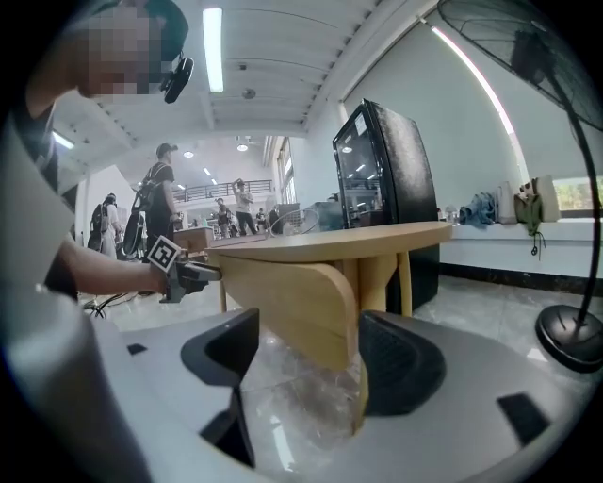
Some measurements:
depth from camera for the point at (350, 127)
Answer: around 0.64 m
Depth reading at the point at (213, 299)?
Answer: around 1.10 m
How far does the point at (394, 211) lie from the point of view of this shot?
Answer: around 0.51 m
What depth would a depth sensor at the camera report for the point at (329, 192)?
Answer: around 2.38 m
